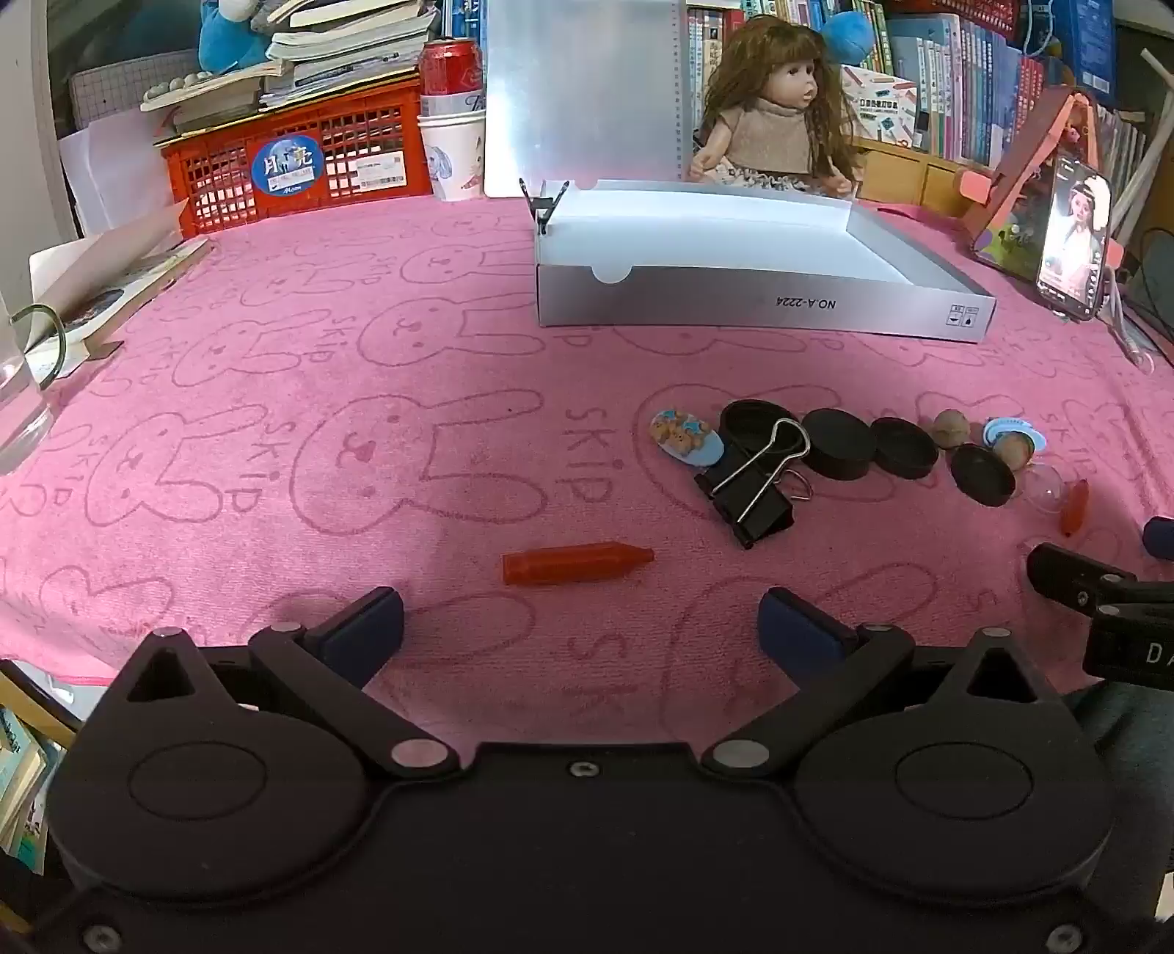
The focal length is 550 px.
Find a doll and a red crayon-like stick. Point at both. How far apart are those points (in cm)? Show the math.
Doll: at (776, 124), depth ≈ 48.3 cm
Red crayon-like stick: at (593, 561), depth ≈ 16.4 cm
Difference in the image plane ≈ 44.4 cm
Depth difference = 48.3 − 16.4 = 31.9 cm
Straight-line distance = √(difference in the image plane² + depth difference²) = √(44.4² + 31.9²) = 54.7 cm
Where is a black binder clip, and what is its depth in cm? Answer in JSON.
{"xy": [748, 498], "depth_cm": 18.1}
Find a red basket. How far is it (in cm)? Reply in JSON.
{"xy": [360, 130], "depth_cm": 51.7}
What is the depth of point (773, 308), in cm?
28.8
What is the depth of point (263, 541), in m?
0.175
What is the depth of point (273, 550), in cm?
17.2
